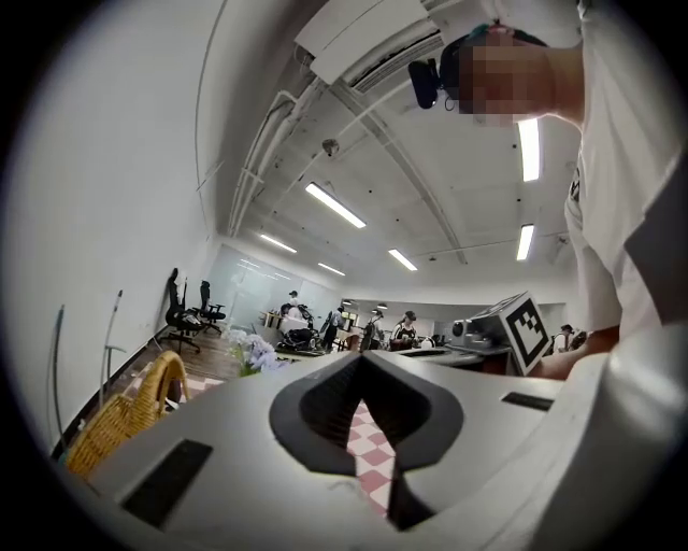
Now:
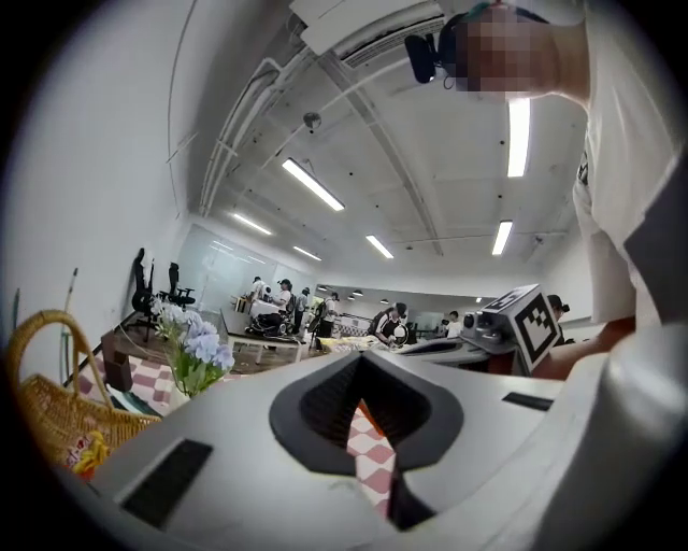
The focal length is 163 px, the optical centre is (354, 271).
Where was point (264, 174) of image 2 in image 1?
[288, 197]
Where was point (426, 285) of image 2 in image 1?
[451, 296]
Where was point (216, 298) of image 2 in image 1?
[245, 314]
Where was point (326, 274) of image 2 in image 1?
[350, 289]
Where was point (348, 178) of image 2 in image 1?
[368, 195]
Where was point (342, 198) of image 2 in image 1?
[363, 215]
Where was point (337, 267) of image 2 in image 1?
[361, 281]
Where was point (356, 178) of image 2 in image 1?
[375, 194]
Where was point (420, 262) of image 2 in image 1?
[444, 272]
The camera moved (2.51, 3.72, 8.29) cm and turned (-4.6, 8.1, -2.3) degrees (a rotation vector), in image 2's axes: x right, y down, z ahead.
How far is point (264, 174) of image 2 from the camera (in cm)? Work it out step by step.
Same point in image 1: (288, 197)
Lens distortion: too large to triangulate
Depth by eye ≈ 304.8 cm
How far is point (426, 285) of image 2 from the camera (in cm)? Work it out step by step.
Same point in image 1: (451, 296)
Lens distortion: too large to triangulate
Depth by eye ≈ 443.9 cm
